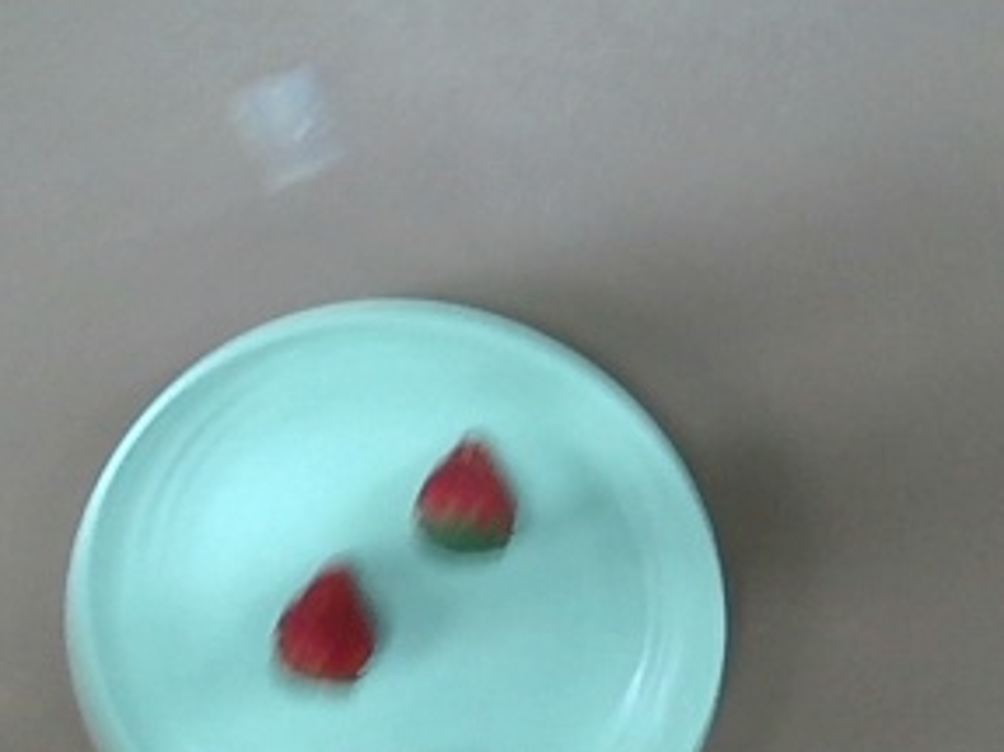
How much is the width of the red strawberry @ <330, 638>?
1.1 in
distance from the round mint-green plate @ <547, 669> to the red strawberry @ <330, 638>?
2.8 in
